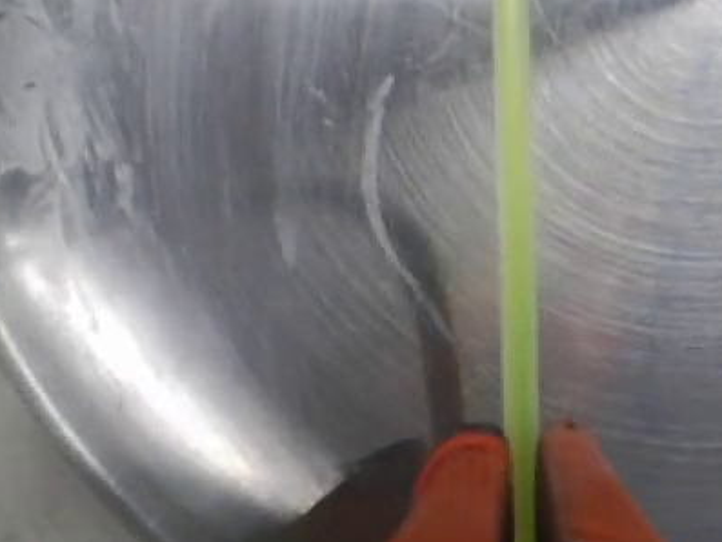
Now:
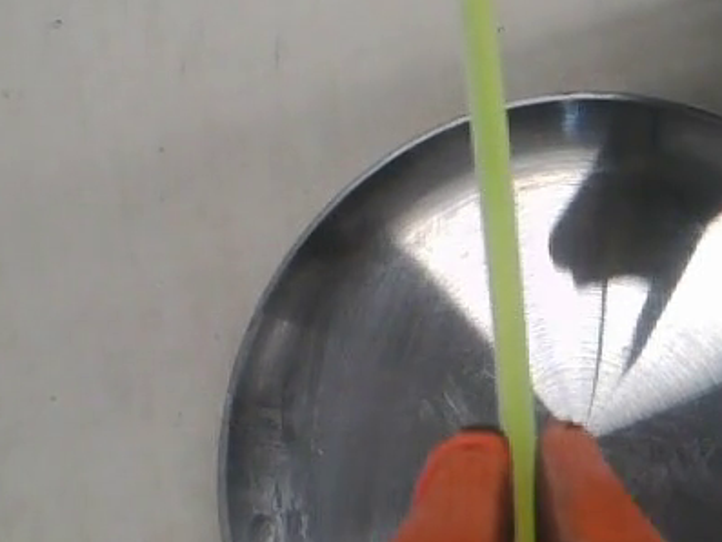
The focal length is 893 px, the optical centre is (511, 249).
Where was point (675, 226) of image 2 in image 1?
out of view
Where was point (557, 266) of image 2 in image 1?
out of view
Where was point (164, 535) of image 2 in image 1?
out of view
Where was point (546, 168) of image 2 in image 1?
out of view
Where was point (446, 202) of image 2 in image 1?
out of view
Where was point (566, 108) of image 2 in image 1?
out of view
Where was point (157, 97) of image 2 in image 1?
out of view
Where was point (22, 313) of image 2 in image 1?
out of view
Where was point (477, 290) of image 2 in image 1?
out of view
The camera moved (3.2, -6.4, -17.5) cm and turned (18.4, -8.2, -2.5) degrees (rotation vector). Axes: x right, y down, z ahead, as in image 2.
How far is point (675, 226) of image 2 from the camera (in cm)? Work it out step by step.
Match in image 1: out of view, so can't triangulate
Estimated depth ≈ 33.5 cm
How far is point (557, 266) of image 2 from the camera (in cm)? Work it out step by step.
Match in image 1: out of view, so can't triangulate
Estimated depth ≈ 33.8 cm
